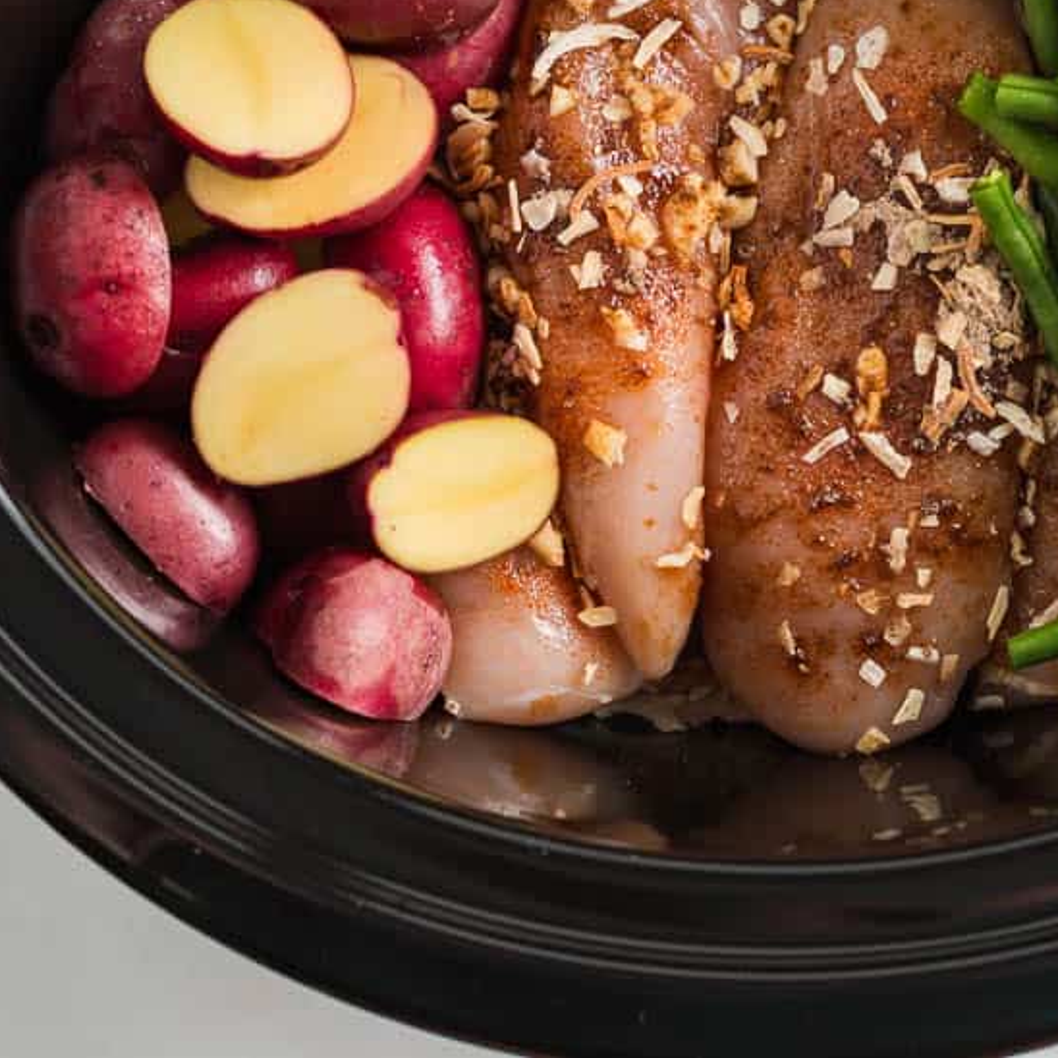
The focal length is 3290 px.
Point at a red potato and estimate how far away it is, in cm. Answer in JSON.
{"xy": [338, 170], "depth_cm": 60.1}
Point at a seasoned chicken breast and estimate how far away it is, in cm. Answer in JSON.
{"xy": [877, 342], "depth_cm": 60.7}
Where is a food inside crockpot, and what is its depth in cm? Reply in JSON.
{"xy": [753, 271], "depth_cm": 62.1}
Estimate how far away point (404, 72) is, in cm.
61.3
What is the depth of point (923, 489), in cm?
60.5
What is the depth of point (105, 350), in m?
0.583
